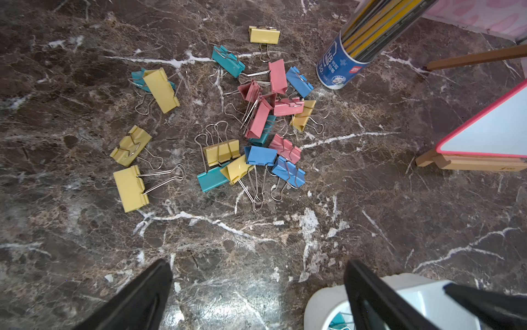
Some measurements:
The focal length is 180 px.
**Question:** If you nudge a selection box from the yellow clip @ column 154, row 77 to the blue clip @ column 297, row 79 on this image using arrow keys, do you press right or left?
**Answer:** Right.

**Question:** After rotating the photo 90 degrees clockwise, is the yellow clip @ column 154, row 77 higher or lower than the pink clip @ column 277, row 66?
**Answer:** Higher.

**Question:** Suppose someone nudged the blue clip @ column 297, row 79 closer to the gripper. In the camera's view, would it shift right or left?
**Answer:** Left.

